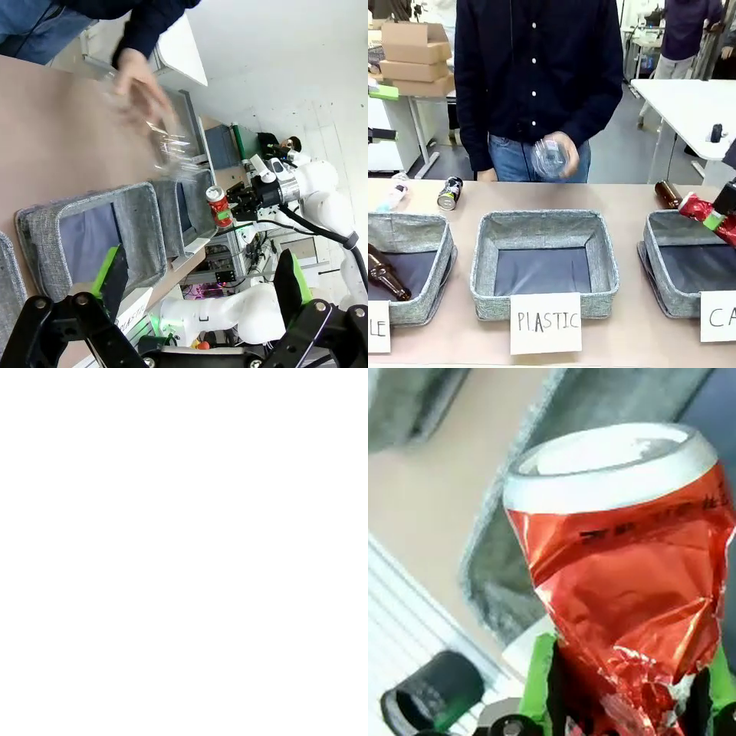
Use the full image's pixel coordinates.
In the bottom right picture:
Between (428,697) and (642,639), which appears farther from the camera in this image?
(428,697)

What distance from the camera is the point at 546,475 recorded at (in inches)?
4.68

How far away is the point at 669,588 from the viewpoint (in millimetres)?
116

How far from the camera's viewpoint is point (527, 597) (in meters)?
0.311

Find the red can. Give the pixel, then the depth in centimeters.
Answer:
(631,569), 11.6 centimeters

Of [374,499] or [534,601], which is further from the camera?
[374,499]

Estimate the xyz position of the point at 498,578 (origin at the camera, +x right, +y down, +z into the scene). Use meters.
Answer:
(-0.032, 0.016, 0.310)

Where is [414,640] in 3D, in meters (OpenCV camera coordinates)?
(-0.175, 0.112, 0.638)

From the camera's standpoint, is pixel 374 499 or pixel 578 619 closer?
pixel 578 619

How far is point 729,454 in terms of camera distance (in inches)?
10.88

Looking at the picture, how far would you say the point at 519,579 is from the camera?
31.9 cm

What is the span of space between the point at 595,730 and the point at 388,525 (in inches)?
12.53

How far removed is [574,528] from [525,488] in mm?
15

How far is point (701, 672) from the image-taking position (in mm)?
121

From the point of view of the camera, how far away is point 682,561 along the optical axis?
0.377 feet

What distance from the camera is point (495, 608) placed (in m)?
0.294

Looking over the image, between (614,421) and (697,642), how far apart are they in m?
0.182
